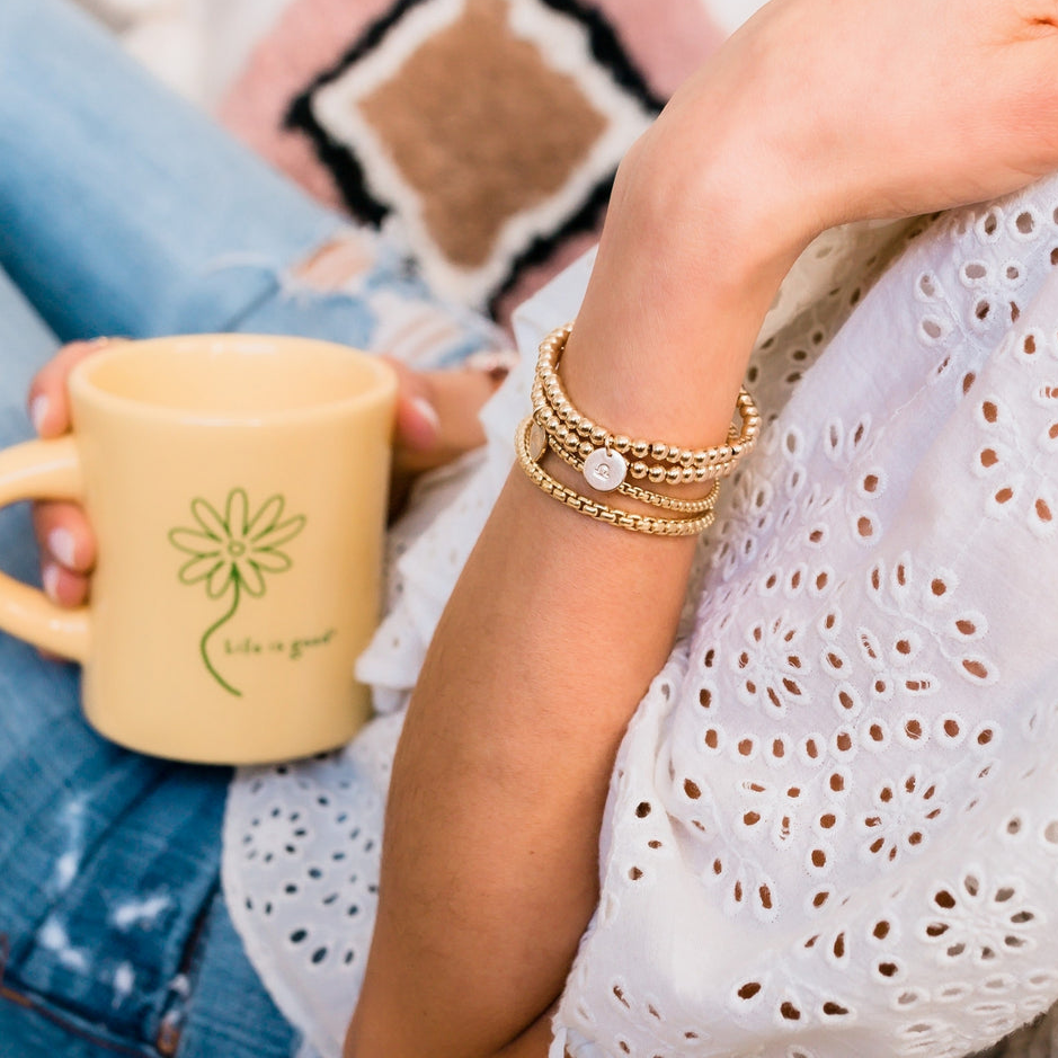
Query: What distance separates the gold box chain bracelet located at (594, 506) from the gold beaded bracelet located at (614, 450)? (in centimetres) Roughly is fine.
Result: My estimate is 2 centimetres.
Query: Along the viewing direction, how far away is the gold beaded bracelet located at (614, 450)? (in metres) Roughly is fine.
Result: It's about 0.51 metres away.
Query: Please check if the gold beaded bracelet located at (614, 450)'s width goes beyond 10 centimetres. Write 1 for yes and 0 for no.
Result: 0
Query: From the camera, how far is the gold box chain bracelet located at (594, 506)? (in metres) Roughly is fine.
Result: It's about 0.52 metres away.
